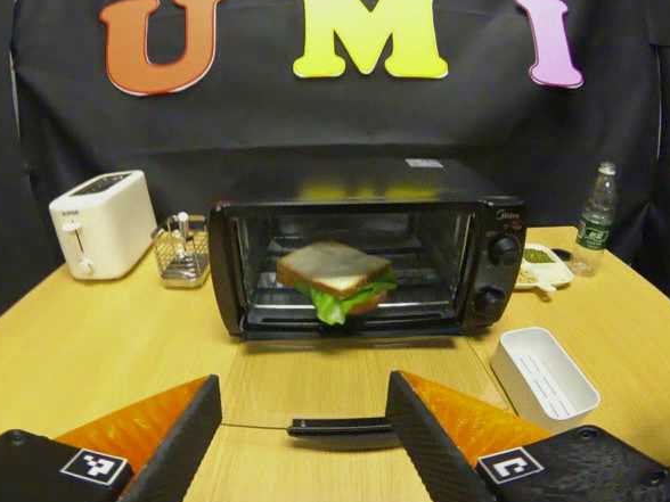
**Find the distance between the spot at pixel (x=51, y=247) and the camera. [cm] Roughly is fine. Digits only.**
76

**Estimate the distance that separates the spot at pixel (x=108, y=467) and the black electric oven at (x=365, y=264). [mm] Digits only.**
390

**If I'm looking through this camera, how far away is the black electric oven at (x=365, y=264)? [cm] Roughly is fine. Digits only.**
44

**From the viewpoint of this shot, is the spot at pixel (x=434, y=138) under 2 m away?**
Yes.

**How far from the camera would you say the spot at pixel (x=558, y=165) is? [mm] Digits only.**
803

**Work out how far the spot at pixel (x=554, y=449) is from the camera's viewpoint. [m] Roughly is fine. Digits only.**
0.07

